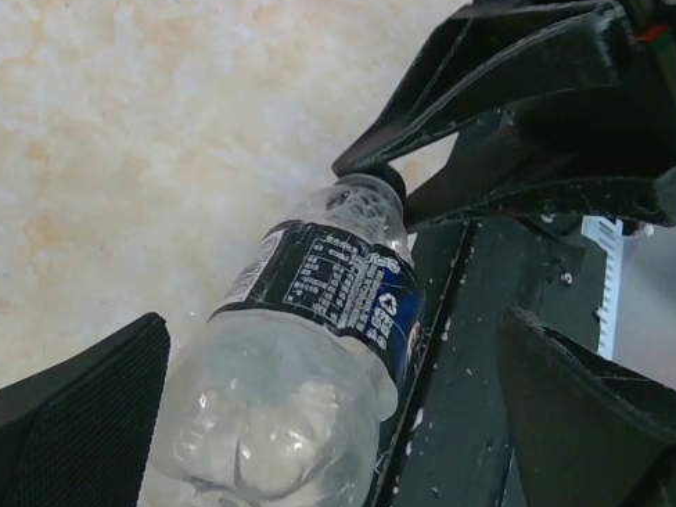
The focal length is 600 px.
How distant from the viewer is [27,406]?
85 mm

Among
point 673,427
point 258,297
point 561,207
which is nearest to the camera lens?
point 673,427

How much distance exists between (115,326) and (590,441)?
239mm

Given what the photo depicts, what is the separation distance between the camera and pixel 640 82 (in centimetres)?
18.0

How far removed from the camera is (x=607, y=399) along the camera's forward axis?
0.307 ft

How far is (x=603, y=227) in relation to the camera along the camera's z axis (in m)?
0.50

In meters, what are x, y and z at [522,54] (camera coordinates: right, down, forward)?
(0.057, -0.061, 0.184)

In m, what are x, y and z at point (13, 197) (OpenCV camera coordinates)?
(-0.160, -0.028, 0.291)

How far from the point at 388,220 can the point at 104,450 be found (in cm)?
13.1

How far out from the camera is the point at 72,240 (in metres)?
0.29

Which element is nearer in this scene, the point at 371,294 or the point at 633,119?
the point at 371,294

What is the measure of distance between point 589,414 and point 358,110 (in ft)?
1.18

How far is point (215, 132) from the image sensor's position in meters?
0.37

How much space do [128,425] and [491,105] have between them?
15.2 cm

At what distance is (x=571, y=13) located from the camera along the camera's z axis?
0.17 metres

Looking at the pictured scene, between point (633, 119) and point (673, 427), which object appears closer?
point (673, 427)

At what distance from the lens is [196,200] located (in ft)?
1.11

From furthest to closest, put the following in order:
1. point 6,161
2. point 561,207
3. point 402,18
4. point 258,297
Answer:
point 402,18
point 6,161
point 561,207
point 258,297

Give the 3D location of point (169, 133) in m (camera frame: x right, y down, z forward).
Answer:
(-0.099, -0.070, 0.349)

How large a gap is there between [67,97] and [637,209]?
29.2cm

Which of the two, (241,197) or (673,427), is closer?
(673,427)

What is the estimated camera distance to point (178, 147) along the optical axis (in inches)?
13.70

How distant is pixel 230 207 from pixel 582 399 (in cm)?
27.0
